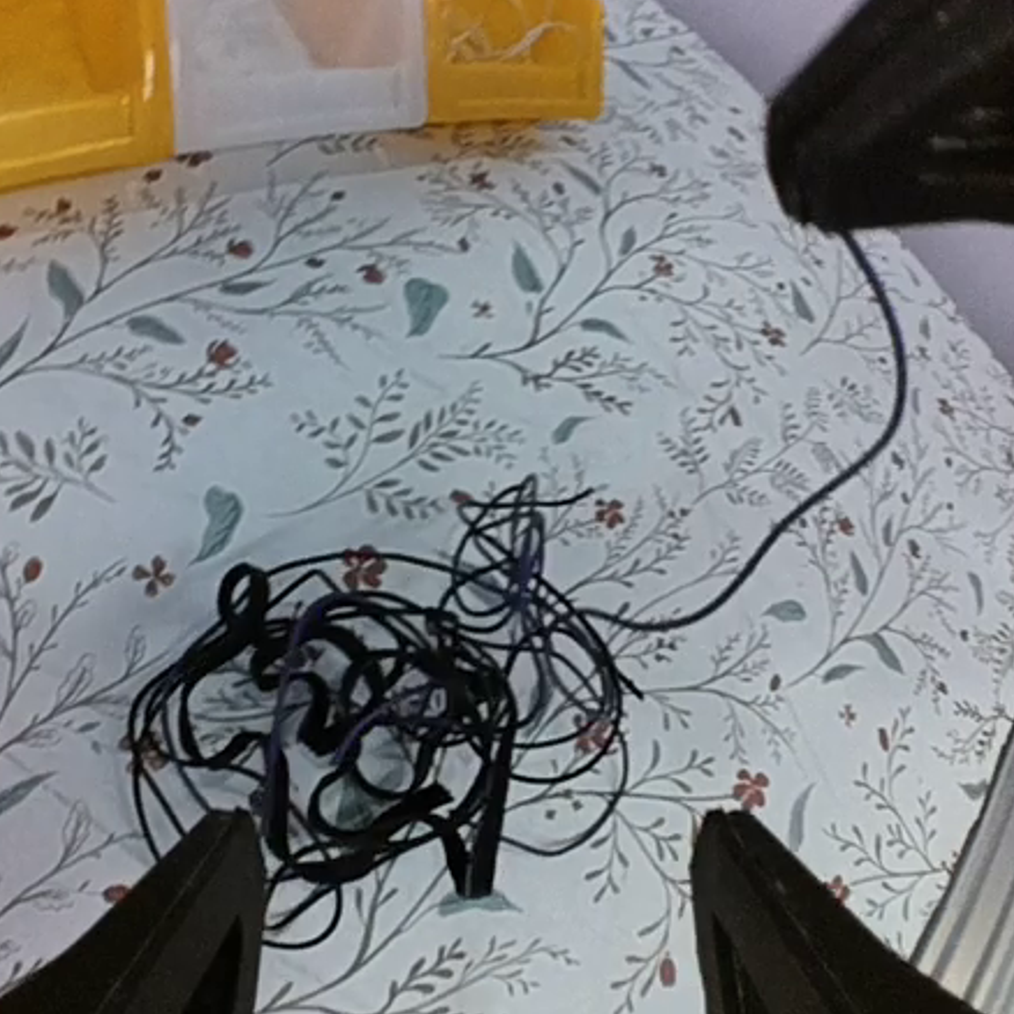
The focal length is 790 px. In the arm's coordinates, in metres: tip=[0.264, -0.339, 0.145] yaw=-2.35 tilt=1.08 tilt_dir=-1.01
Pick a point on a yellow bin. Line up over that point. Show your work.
Yellow bin: at (8, 56)
Where the gripper would land: (290, 877)
Gap right in the image ≈ -0.192 m
Gap up in the image ≈ 0.312 m
Image right, in the arm's axes = (cos(yaw), sin(yaw)) = (cos(-2.35), sin(-2.35)) = (-0.703, -0.711)
Image up, in the arm's axes = (-sin(yaw), cos(yaw)) = (0.711, -0.703)
Move = gap right · image right + gap up · image up = -0.192 · (-0.703, -0.711) + 0.312 · (0.711, -0.703) = (0.357, -0.083) m
Target = tip + move = (0.264, -0.339) + (0.357, -0.083) = (0.621, -0.422) m
Distance to move = √(0.357² + (-0.083)²) = 0.367 m
Lined up already (within 0.02 m)? 0.367 ≥ 0.02, so no
